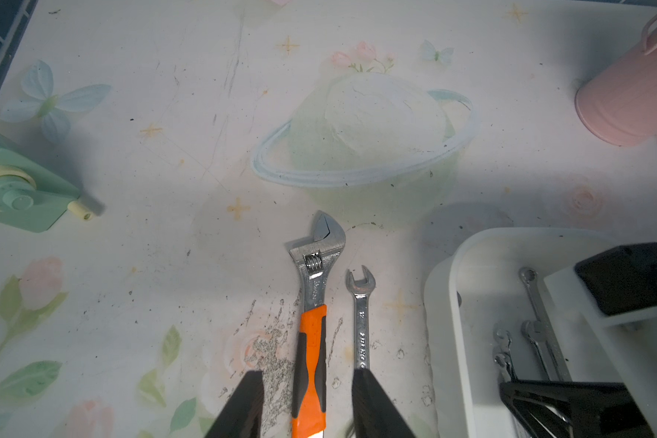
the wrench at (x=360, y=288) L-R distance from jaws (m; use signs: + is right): +0.05
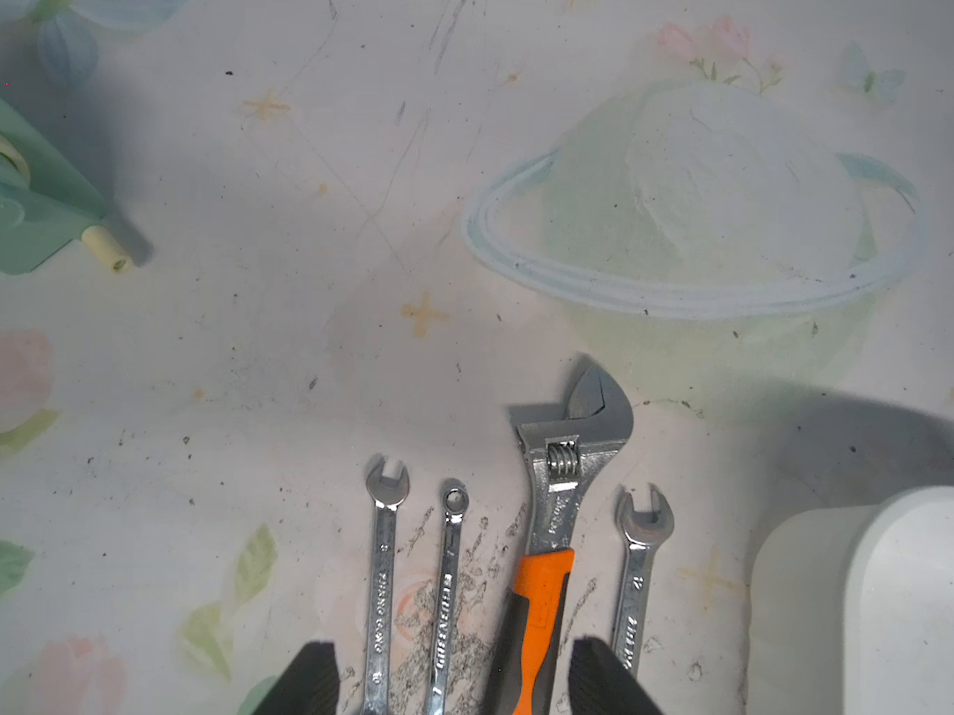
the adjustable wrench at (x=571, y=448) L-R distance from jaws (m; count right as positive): +0.06
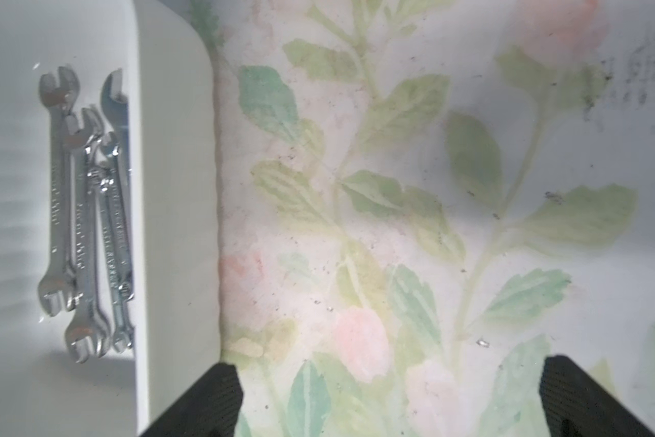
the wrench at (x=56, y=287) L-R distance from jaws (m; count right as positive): -0.21
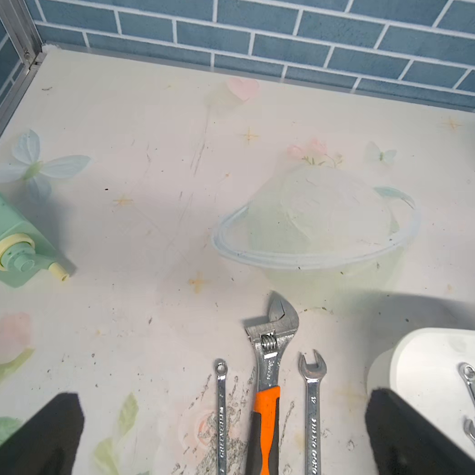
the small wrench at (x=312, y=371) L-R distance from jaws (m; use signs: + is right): +0.09
